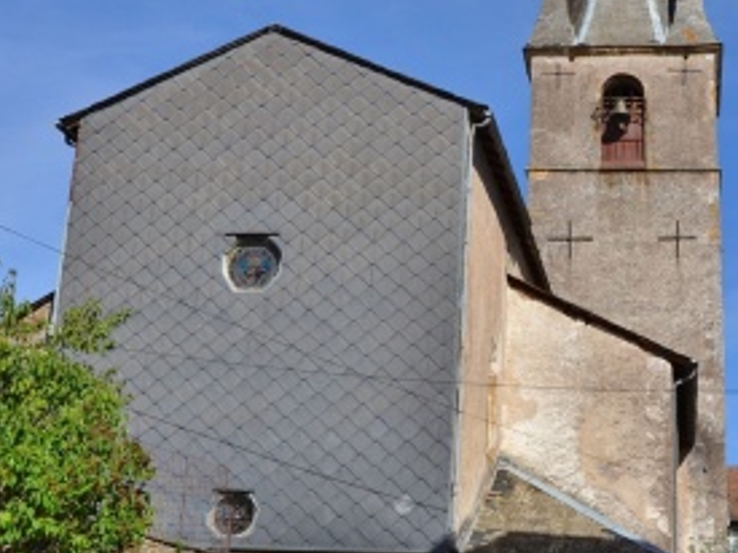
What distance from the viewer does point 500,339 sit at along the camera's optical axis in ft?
66.8

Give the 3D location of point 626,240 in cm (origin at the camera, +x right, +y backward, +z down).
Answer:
(559, -2899, -78)

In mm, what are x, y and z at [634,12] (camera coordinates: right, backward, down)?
(6381, -31857, -6371)

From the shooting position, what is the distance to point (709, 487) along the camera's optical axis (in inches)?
1056

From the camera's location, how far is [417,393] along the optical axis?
16664mm

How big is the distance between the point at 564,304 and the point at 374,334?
4.80 meters

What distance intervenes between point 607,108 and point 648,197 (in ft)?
8.66

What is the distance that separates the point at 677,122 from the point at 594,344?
11.0 meters

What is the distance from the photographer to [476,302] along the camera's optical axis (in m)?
18.3

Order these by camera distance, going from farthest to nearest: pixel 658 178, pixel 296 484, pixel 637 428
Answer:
pixel 658 178
pixel 637 428
pixel 296 484

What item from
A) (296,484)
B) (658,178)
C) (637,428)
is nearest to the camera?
(296,484)

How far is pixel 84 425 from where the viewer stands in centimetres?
1281

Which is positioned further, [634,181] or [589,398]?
[634,181]

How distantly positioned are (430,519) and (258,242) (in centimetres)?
437

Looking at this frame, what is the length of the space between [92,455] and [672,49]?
2124 cm

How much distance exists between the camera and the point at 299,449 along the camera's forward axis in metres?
16.8

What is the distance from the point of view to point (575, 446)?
20.0 metres

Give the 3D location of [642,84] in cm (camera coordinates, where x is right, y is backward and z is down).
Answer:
(631, -3061, -443)

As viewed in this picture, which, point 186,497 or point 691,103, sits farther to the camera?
point 691,103

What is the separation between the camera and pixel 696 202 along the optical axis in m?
28.9

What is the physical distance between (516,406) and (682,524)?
748cm

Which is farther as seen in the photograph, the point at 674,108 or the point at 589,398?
the point at 674,108

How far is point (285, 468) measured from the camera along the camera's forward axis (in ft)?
55.1
